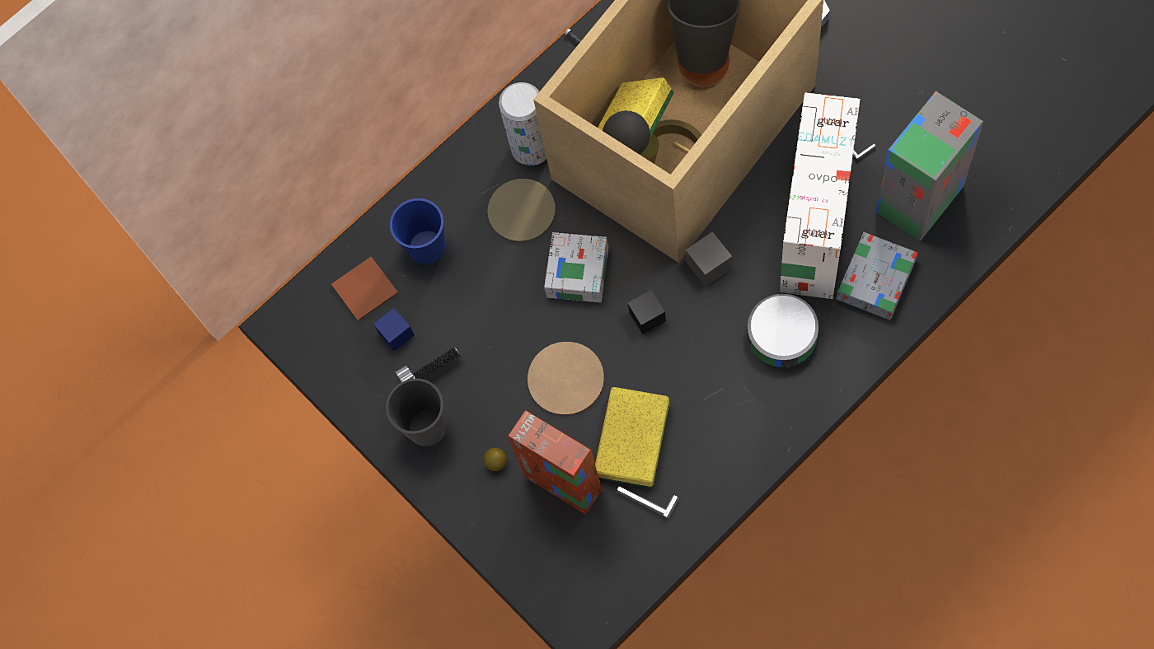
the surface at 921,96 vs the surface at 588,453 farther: surface at 921,96
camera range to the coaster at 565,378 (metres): 2.1
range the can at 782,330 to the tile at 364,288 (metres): 0.5
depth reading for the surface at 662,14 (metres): 2.2
